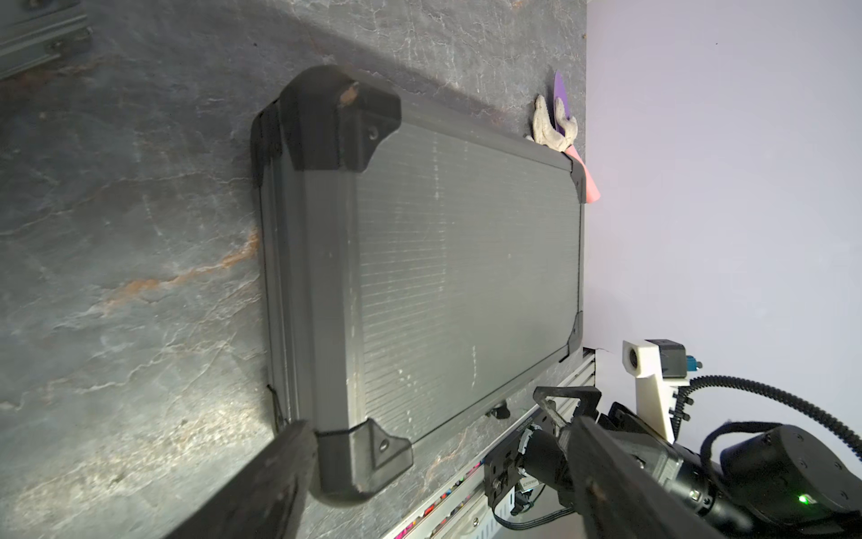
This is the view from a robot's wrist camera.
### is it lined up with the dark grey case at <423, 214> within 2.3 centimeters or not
no

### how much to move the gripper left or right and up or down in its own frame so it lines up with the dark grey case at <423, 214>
0.3 inches to the left; 1.3 inches up

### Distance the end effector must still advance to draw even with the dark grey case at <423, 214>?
4.2 inches

